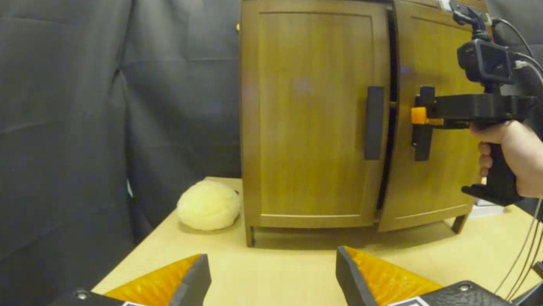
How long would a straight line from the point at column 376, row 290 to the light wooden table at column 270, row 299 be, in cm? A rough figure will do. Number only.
15
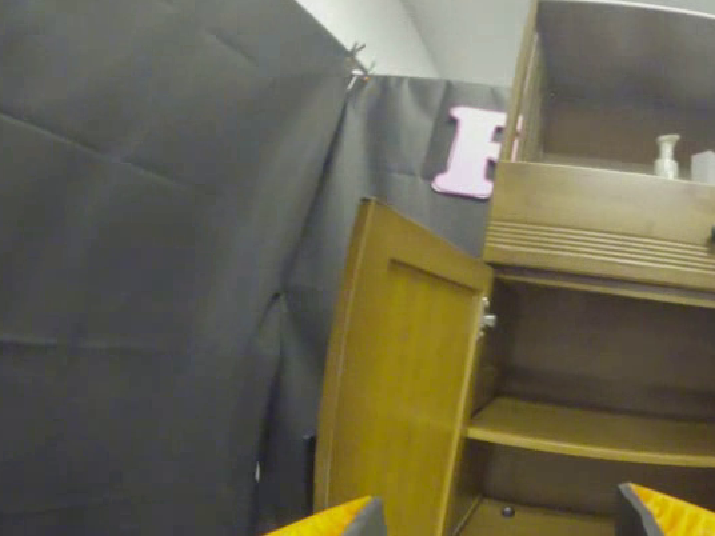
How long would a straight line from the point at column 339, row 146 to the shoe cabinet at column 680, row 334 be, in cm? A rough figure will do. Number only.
118
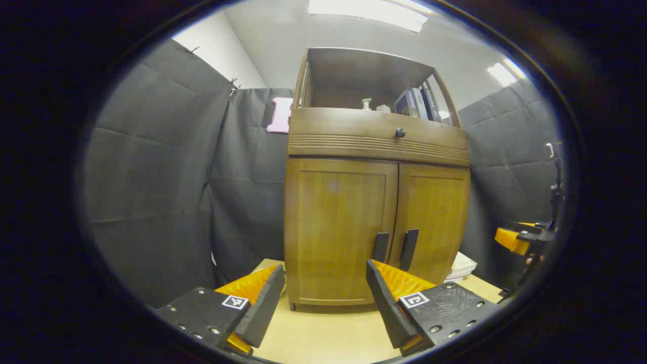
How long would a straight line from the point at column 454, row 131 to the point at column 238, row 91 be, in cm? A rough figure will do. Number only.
97
